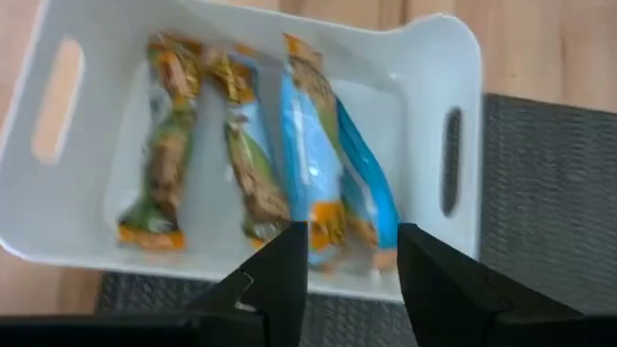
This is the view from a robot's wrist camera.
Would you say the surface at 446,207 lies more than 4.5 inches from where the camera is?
yes
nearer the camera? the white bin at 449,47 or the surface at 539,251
I'd say the white bin at 449,47.
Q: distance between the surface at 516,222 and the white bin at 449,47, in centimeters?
13.9 centimeters
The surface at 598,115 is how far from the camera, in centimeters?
It's 27.2 centimeters away.
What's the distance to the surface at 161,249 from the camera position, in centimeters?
It's about 19.1 centimeters away.
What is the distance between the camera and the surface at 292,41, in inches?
Depth: 7.8 inches.
